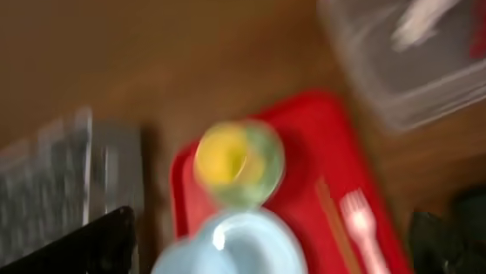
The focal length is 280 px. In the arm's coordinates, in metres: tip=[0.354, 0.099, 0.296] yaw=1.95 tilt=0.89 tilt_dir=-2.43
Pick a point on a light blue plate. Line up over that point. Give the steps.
Light blue plate: pixel (244, 244)
Going straight down, the gripper lands at: (362, 231)
Error right in the image: about -0.165 m
Error up in the image: about -0.017 m
Image right, in the arm's axes = (cos(yaw), sin(yaw)) = (cos(1.95), sin(1.95)) = (-0.370, 0.929)
Image up, in the arm's axes = (-sin(yaw), cos(yaw)) = (-0.929, -0.370)
Move = error right * image right + error up * image up = -0.165 * (-0.370, 0.929) + (-0.017) * (-0.929, -0.370) = (0.077, -0.147) m
Target = tip + move = (0.354, 0.099) + (0.077, -0.147) = (0.431, -0.048) m
Length of the move = sqrt(0.077^2 + (-0.147)^2) = 0.166 m
Lined up to begin with (within 0.02 m)? 0.166 >= 0.02, so no
